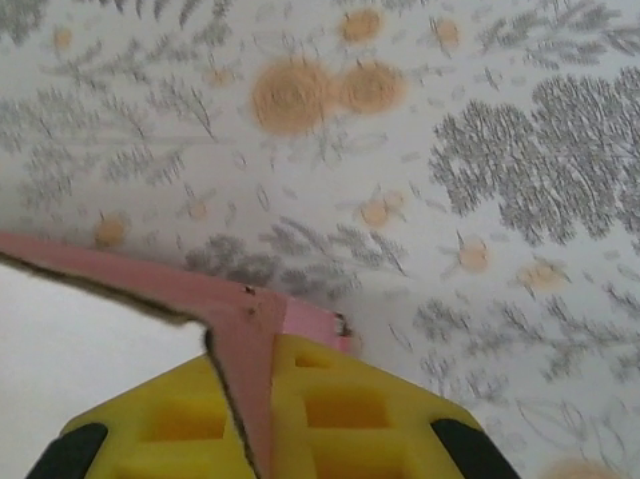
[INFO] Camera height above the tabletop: 25 centimetres
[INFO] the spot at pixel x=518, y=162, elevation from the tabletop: 0 centimetres
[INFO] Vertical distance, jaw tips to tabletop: 15 centimetres
